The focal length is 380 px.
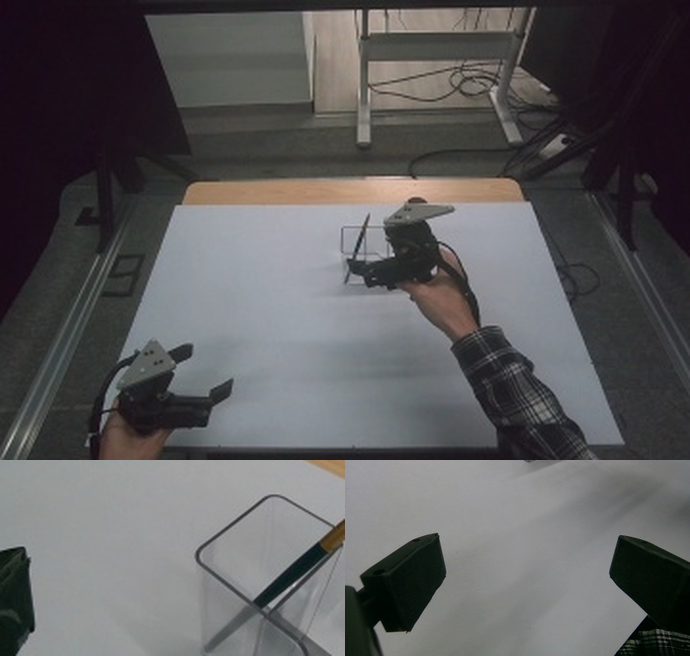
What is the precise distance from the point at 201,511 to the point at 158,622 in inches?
4.51

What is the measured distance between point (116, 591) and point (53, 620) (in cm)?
5.1

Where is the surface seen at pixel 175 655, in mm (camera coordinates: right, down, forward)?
(2, 65, 254)

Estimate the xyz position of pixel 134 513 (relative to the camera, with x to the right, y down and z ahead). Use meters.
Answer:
(-0.034, -0.041, 0.340)

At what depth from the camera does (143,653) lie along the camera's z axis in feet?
0.839

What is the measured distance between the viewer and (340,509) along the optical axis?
12.72 inches

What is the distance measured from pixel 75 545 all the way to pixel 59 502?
61mm

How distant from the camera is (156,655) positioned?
0.835ft

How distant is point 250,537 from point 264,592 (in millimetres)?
32

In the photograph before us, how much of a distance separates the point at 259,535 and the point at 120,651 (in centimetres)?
12.3

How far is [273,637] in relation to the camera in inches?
6.23

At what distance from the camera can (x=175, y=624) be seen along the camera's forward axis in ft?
0.879

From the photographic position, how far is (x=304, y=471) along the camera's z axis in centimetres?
35.7

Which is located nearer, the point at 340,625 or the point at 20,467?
the point at 340,625

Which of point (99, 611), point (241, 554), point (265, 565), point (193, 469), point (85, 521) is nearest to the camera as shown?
point (241, 554)

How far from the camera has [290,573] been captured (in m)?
0.194

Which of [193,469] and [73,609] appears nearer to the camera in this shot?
[73,609]

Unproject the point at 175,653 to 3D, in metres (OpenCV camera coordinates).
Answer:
(0.002, 0.064, 0.254)

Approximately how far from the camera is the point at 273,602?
9.28 inches

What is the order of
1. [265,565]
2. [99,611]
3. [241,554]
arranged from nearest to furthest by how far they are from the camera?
[241,554], [265,565], [99,611]

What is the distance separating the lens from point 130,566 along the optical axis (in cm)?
30.2

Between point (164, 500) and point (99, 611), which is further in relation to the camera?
point (164, 500)

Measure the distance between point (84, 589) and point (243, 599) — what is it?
166mm
